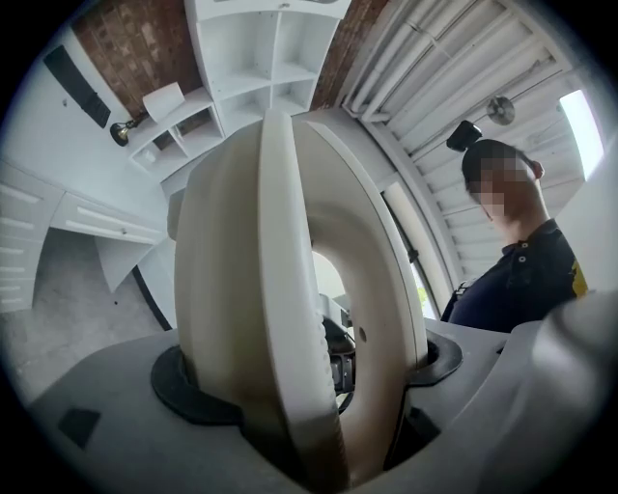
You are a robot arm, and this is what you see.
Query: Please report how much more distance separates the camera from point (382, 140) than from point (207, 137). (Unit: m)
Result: Approximately 0.65m.
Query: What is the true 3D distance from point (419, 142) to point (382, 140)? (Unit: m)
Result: Approximately 0.42m.
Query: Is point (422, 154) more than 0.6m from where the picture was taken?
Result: Yes.
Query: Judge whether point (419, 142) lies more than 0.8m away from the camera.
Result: Yes.
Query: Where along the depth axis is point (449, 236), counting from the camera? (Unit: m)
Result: Approximately 1.41m.
